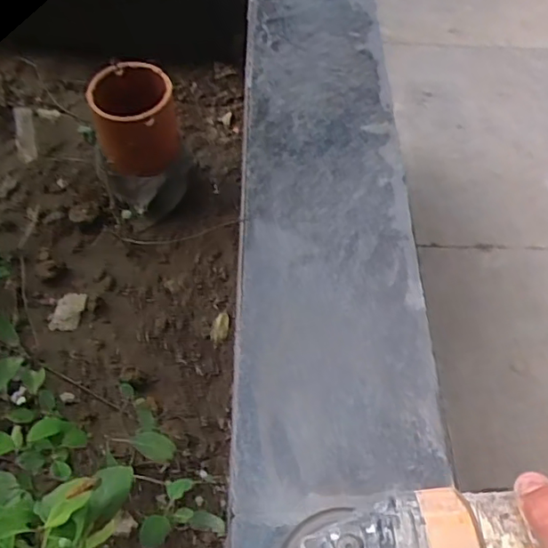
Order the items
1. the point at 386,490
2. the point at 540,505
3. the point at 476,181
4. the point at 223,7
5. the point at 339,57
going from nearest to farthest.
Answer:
the point at 540,505 < the point at 386,490 < the point at 339,57 < the point at 223,7 < the point at 476,181

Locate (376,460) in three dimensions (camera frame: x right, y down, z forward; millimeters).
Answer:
(72, 130, 400)

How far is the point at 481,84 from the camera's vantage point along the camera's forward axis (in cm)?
126.6

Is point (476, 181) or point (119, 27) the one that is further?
point (476, 181)

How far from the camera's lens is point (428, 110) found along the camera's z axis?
4.004ft

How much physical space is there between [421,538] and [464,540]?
0.068 ft

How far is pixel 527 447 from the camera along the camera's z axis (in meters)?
0.816

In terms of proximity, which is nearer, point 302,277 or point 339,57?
point 302,277

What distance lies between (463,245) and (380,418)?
26.75 inches

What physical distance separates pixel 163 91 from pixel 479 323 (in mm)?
630

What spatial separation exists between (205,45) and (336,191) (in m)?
0.387

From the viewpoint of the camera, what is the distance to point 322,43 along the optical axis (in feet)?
2.159

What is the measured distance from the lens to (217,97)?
0.775 m

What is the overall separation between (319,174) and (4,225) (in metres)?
0.337

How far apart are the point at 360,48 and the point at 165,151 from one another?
258 mm

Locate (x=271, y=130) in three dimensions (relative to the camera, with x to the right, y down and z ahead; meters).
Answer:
(-0.002, -0.144, 0.574)

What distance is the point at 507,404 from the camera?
2.789 ft

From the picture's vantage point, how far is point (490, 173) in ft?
3.663

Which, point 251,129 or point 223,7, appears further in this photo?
point 223,7

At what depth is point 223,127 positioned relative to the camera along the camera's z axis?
0.739m

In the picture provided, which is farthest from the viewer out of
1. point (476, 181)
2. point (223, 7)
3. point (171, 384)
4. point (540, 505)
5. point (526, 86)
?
point (526, 86)

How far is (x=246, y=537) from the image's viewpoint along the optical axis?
36.8cm

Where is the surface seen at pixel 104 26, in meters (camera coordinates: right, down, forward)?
(-0.227, -0.332, 0.770)
